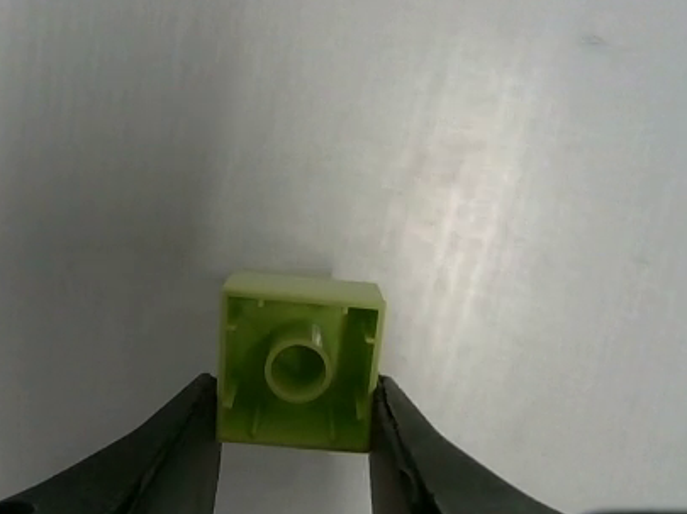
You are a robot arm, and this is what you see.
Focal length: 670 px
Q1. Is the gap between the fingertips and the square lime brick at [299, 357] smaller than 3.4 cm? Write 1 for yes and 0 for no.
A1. 1

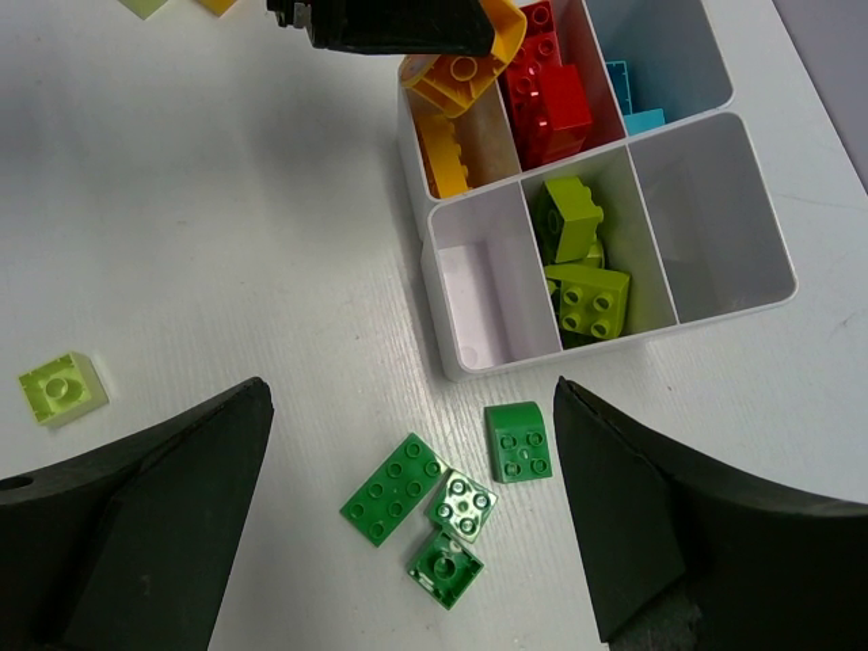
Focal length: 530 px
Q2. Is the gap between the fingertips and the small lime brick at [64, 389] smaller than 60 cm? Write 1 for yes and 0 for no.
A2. 1

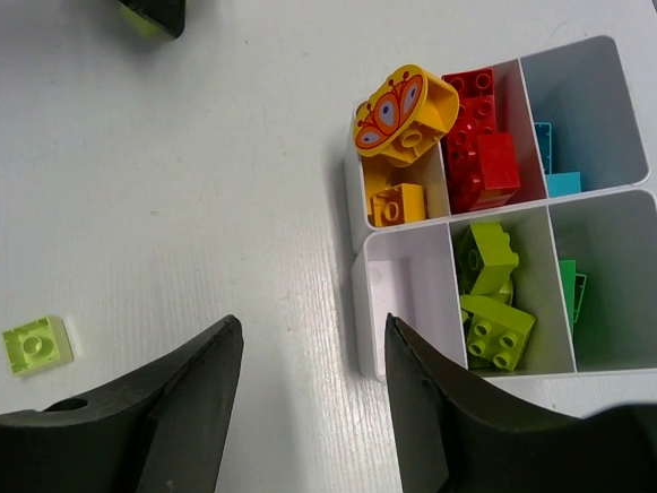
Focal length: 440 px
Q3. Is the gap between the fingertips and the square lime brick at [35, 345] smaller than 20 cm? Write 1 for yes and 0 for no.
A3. 0

